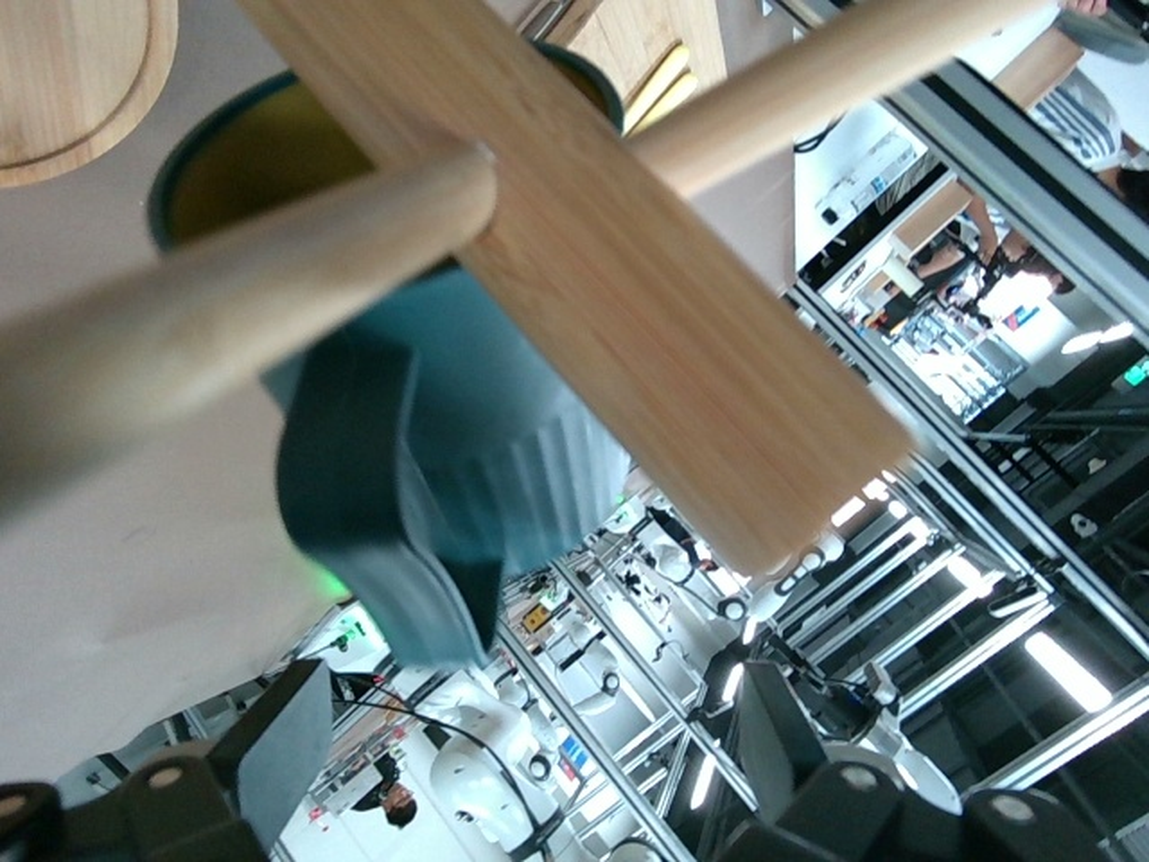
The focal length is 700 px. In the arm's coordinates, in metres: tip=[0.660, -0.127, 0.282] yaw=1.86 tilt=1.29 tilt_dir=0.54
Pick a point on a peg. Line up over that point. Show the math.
Peg: pixel (236, 304)
Going straight down, the gripper lands: left of the picture
Gap right in the picture ≈ 0.012 m
Gap up in the picture ≈ 0.109 m
Picture right, in the arm's axes = (cos(yaw), sin(yaw)) = (cos(1.86), sin(1.86)) = (-0.285, 0.958)
Picture up, in the arm's axes = (-sin(yaw), cos(yaw)) = (-0.958, -0.285)
Move = gap right × picture right + gap up × picture up = 0.012 × (-0.285, 0.958) + 0.109 × (-0.958, -0.285) = (-0.108, -0.020) m
Goal = tip + move = (0.660, -0.127) + (-0.108, -0.020) = (0.552, -0.147) m
Distance to move = √((-0.108)² + (-0.020)²) = 0.110 m
Lined up before the move (within 0.02 m)? 0.110 ≥ 0.02, so no
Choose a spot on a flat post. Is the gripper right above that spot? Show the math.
Flat post: pixel (611, 268)
Going straight down, the gripper lands: left of the picture
Gap right in the picture ≈ 0.048 m
Gap up in the picture ≈ 0.102 m
Picture right, in the arm's axes = (cos(yaw), sin(yaw)) = (cos(1.86), sin(1.86)) = (-0.285, 0.958)
Picture up, in the arm's axes = (-sin(yaw), cos(yaw)) = (-0.958, -0.285)
Move = gap right × picture right + gap up × picture up = 0.048 × (-0.285, 0.958) + 0.102 × (-0.958, -0.285) = (-0.111, 0.017) m
Goal = tip + move = (0.660, -0.127) + (-0.111, 0.017) = (0.549, -0.110) m
Distance to move = √((-0.111)² + 0.017²) = 0.112 m
Lined up (within 0.02 m)? 0.112 ≥ 0.02, so no
